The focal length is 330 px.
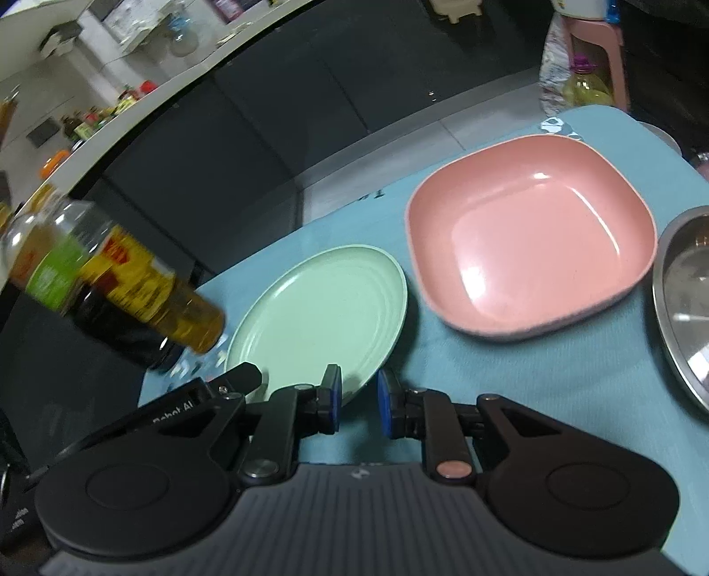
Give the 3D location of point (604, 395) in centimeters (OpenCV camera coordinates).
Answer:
(11.6, 4.8, 11.6)

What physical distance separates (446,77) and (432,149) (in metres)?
0.33

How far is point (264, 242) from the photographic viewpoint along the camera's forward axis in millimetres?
961

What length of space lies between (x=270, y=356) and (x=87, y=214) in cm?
18.6

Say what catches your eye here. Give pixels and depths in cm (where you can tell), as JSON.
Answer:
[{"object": "pink square bowl", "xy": [532, 231], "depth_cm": 18.1}, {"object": "round pale green plate", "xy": [324, 301], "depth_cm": 20.5}, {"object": "steel bowl", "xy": [687, 310]}]

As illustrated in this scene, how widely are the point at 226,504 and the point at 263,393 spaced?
0.15 m

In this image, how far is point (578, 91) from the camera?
60.5 centimetres

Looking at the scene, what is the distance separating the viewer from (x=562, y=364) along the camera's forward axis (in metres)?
0.14

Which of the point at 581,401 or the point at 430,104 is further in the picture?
the point at 430,104

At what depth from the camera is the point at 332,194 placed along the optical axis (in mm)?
1303

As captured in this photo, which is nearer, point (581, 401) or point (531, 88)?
point (581, 401)

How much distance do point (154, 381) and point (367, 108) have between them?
1.23 metres

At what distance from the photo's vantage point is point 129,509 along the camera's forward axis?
36mm

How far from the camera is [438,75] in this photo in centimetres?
105.9

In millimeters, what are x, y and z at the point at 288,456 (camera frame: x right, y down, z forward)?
(-14, 33, 61)

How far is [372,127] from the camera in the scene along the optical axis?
1.24 metres

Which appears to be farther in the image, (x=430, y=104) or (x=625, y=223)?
(x=430, y=104)

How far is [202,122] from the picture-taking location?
83.9cm
